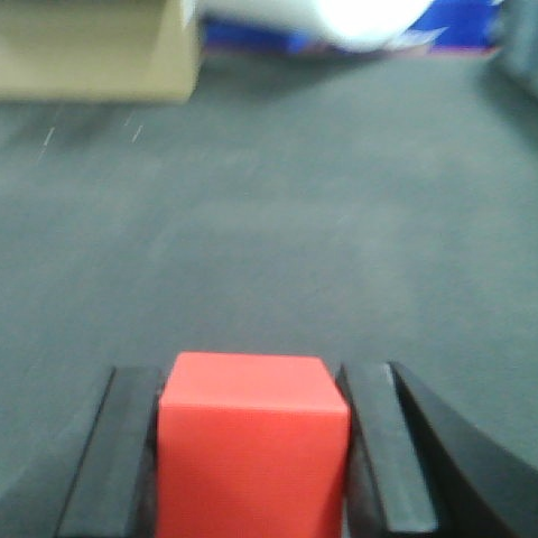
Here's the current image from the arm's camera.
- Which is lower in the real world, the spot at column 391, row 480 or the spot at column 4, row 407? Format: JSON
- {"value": "spot at column 4, row 407"}
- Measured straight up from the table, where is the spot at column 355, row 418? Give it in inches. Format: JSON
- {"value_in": 11.4}
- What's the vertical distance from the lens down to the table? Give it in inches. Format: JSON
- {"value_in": 14.5}
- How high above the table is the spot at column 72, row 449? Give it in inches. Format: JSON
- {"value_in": 11.6}
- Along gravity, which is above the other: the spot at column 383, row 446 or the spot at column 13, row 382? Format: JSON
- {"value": "spot at column 383, row 446"}
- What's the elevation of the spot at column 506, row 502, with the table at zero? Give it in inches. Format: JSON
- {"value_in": 11.9}
